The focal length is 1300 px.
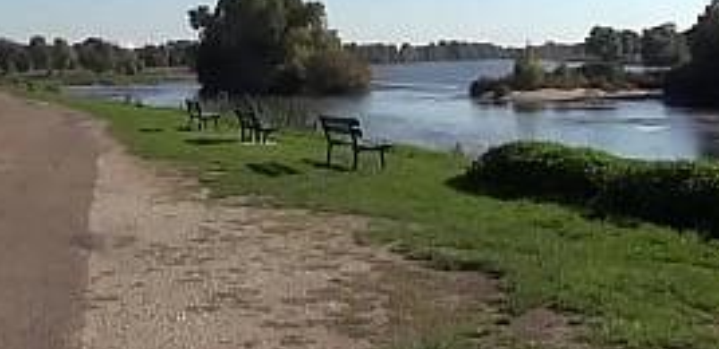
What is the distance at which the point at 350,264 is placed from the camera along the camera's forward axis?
1123 centimetres

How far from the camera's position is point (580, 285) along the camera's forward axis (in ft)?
31.8

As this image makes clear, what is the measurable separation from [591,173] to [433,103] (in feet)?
201

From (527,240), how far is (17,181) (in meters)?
9.68

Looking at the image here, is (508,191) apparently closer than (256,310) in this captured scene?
No

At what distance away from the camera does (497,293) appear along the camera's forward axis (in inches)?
379

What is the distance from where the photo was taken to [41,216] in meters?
14.9

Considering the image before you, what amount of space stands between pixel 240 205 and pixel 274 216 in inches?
55.1

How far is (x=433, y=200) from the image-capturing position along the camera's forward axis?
17.0m

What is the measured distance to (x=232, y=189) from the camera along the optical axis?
1847cm

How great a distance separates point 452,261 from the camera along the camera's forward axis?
1112 centimetres

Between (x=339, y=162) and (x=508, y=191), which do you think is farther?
(x=339, y=162)

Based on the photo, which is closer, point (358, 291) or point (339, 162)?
point (358, 291)

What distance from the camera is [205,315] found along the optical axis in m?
8.88

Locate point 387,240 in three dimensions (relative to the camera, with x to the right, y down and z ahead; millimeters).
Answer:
(277, 644, 12780)

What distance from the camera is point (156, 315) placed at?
8.84 m

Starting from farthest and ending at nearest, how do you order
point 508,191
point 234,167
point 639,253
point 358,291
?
point 234,167, point 508,191, point 639,253, point 358,291

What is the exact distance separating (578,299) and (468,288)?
41.4 inches

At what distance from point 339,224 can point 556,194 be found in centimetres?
441

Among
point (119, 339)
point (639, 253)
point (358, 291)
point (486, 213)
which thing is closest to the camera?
point (119, 339)

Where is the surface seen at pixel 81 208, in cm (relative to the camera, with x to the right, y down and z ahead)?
(-340, 41, 1588)

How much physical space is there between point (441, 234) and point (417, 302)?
3759 mm

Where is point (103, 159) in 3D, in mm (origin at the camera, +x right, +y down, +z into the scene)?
(-4853, -282, 24546)
